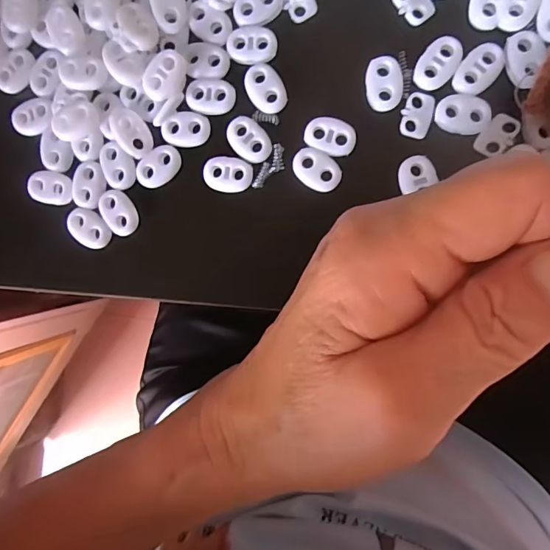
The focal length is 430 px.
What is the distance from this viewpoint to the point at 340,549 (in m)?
0.232

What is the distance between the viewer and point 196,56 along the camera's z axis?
0.199 metres

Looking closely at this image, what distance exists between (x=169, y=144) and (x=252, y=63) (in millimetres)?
53

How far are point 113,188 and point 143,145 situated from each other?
0.98 inches

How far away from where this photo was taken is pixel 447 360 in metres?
0.096

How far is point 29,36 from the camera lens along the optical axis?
207 mm

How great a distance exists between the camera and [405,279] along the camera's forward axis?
0.326 ft

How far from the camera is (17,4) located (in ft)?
0.652

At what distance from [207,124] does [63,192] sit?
77 millimetres

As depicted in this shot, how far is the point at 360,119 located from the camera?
0.193 meters

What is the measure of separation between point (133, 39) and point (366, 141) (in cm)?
11.3

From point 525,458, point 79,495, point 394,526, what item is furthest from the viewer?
point 525,458

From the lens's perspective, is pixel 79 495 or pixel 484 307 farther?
pixel 79 495

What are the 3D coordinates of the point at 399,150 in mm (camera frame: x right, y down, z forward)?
(55, -55, 192)

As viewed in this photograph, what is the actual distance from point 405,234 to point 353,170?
0.102 meters

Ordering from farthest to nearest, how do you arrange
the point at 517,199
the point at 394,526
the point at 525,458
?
the point at 525,458 → the point at 394,526 → the point at 517,199

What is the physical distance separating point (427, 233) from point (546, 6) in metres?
0.145

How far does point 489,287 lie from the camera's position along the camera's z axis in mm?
102

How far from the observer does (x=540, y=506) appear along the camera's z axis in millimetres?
322

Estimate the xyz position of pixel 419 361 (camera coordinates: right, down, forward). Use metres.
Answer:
(0.032, 0.019, 0.096)

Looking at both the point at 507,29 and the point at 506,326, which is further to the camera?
the point at 507,29

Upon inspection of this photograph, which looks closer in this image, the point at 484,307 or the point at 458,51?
the point at 484,307

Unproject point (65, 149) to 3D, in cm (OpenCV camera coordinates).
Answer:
(-10.1, -6.1, 20.9)
